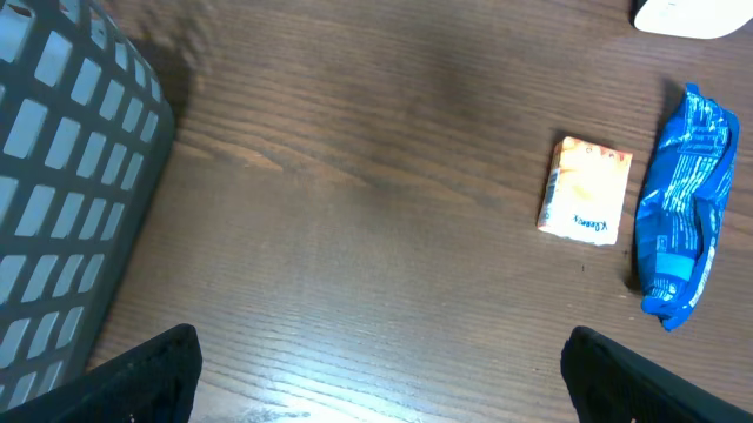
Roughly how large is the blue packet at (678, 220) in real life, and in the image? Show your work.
Physical span ≈ 17.4 cm
Edge pixels: (657, 315), (706, 99)
Apparent span = √((706 - 657)² + (315 - 99)²) = 221 px
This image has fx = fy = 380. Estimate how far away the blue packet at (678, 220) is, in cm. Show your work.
Distance from the camera = focal length · physical span / apparent span = 380 · 17.4 / 221 = 29.9 cm
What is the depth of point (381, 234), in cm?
31.7
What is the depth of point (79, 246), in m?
0.23
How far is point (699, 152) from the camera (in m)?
0.30
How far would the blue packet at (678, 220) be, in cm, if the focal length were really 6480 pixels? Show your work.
Distance from the camera = focal length · physical span / apparent span = 6480 · 17.4 / 221 = 510.2 cm
